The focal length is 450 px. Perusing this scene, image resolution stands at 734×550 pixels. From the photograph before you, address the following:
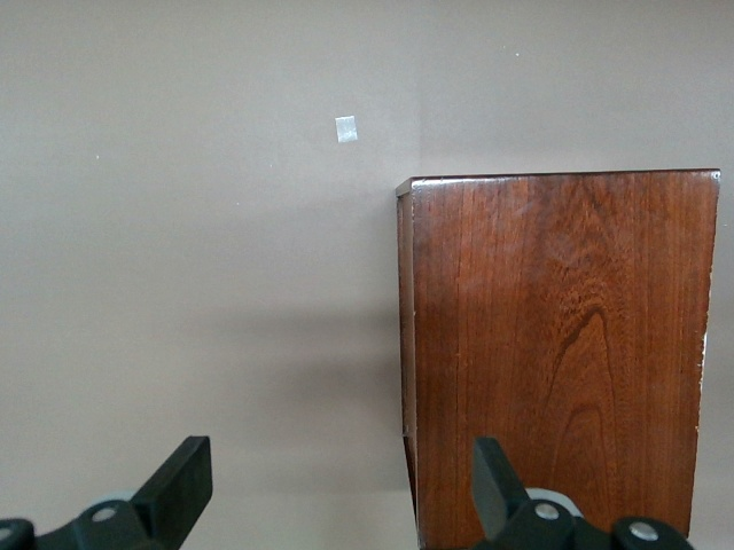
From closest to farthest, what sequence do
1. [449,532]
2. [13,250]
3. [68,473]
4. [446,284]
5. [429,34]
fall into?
[446,284], [449,532], [429,34], [13,250], [68,473]

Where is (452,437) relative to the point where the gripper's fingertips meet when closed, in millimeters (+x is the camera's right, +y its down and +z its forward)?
(83, 77, 229)

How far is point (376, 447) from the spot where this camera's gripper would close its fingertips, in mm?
490

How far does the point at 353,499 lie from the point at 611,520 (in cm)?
34.7

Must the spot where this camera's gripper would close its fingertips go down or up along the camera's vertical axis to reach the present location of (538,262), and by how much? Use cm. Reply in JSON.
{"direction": "up", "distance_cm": 7.6}

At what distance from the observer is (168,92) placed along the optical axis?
546mm

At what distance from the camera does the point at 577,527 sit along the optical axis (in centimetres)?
10.1

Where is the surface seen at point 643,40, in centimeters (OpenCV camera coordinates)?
(33.7, -29.5, 54.3)

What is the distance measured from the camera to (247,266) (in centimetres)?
58.1

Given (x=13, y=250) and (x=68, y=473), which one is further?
(x=68, y=473)

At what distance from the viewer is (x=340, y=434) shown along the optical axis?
61.9 cm

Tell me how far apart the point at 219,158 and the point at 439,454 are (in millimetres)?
431

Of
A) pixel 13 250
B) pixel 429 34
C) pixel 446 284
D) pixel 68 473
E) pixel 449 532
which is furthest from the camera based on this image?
pixel 68 473

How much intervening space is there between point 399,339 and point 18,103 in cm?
56.3

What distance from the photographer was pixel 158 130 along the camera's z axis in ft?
1.814

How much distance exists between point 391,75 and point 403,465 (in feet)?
1.716

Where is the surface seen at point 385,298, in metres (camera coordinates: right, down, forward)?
(0.020, 0.025, 0.590)

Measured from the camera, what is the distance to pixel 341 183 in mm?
566

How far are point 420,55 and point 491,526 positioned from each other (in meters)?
0.542

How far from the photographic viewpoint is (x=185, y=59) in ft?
1.771

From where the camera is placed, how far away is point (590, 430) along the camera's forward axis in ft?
1.298

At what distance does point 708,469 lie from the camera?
0.635 m

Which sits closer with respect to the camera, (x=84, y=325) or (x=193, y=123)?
(x=193, y=123)

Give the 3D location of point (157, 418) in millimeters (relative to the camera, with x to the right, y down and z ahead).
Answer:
(-295, 193, 612)

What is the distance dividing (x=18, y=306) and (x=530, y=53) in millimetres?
737

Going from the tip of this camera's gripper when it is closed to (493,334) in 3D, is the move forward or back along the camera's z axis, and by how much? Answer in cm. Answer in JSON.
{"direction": "forward", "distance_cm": 21.5}

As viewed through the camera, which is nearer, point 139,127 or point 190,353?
point 139,127
